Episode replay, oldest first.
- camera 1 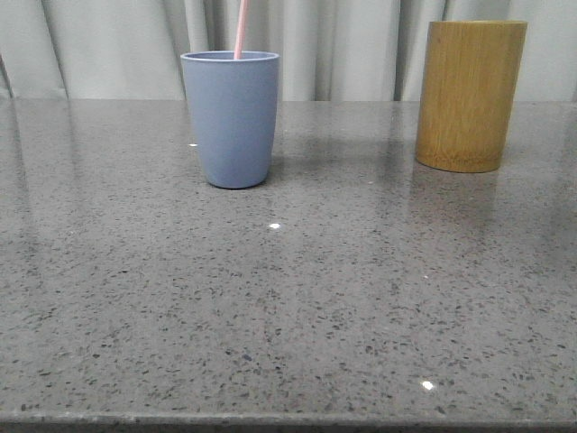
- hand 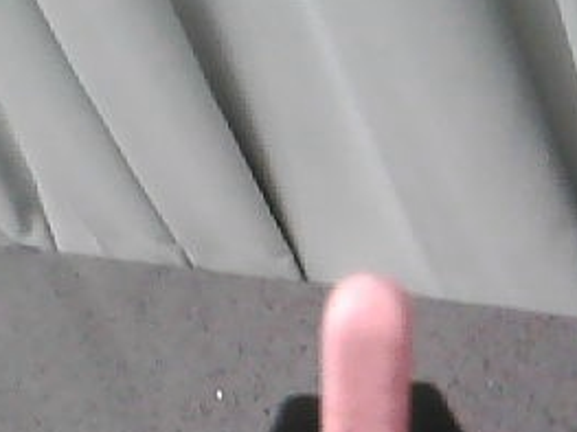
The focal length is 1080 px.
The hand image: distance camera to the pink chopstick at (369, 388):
3.5 inches
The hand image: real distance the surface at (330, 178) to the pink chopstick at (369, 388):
19.8 inches
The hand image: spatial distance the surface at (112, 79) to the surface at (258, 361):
7.0 inches
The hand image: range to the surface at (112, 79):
24.3 inches
